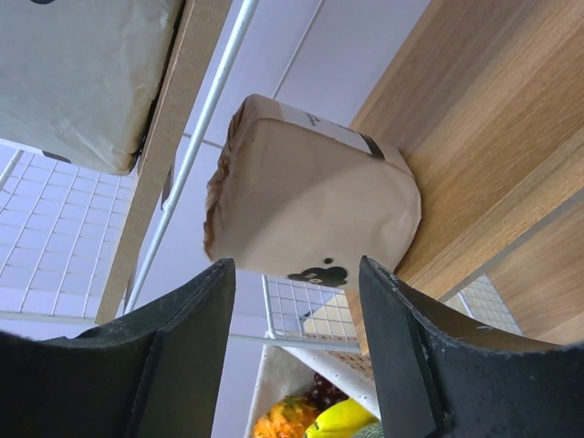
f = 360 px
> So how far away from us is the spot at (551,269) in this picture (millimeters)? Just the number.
372
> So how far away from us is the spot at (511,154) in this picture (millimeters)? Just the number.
184
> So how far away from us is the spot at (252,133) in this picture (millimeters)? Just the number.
177
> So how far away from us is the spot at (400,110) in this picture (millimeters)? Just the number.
269
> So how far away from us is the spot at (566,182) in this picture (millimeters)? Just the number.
159
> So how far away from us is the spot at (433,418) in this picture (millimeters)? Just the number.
70
